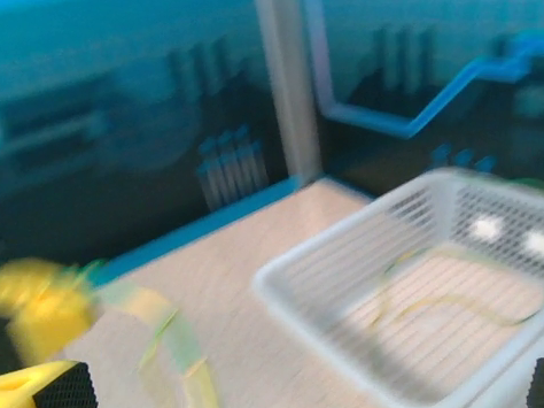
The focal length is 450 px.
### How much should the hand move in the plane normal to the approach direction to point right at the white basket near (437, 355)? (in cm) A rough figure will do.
It's 14 centimeters right and 28 centimeters down.

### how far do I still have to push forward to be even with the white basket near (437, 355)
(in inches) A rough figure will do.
12 inches or so.

